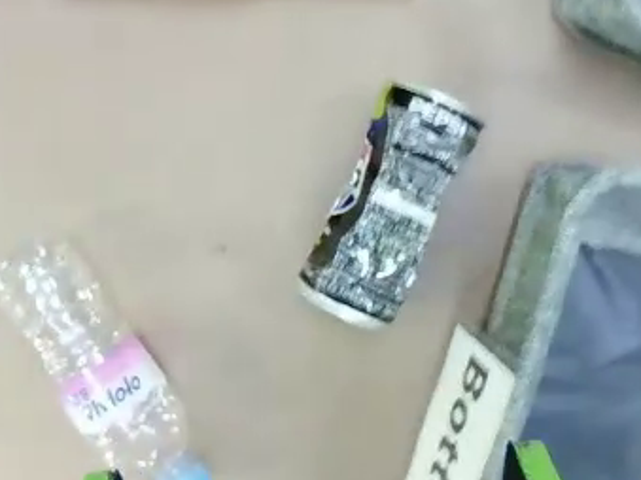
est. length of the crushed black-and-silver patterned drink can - 0.109 metres
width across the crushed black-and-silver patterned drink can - 0.043 metres
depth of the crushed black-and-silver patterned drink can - 0.304 metres
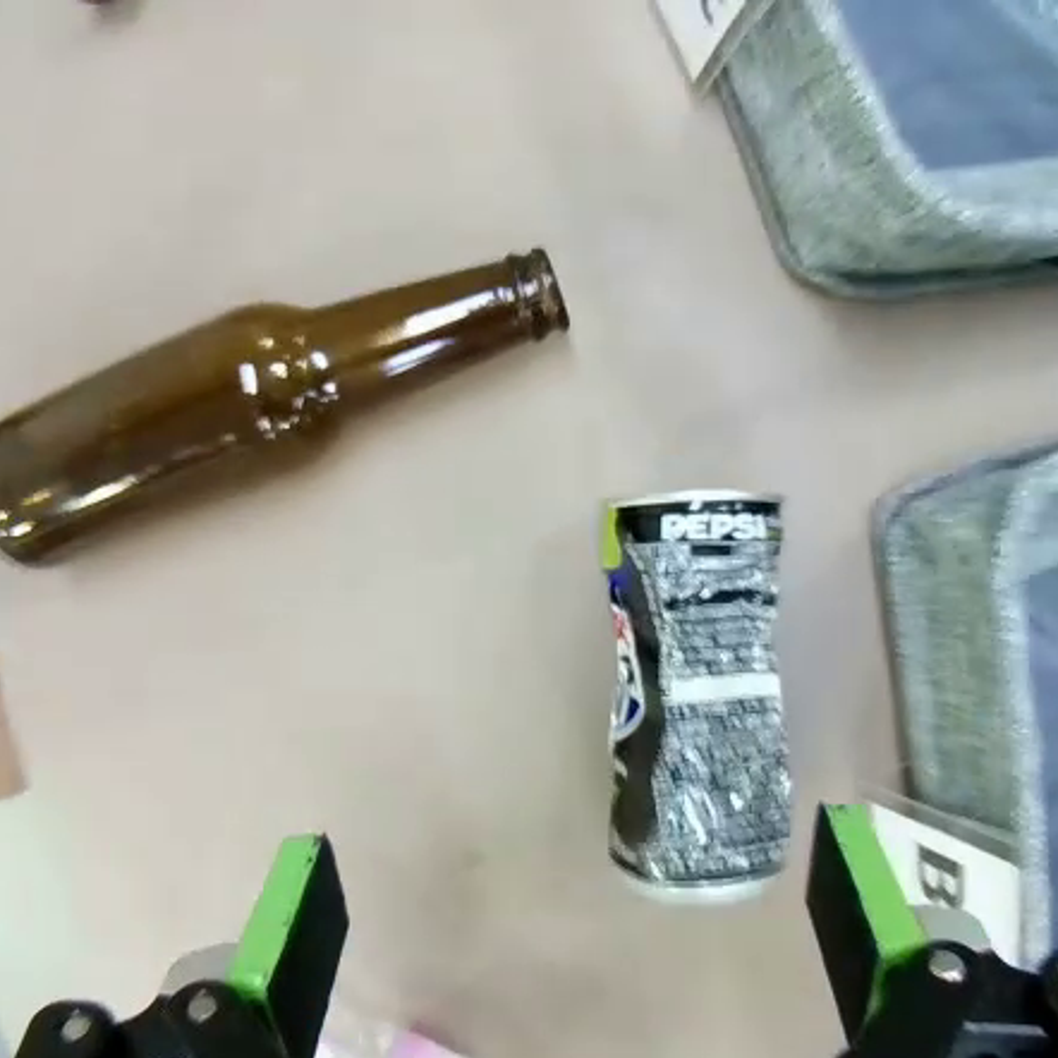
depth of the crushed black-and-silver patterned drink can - 0.214 metres
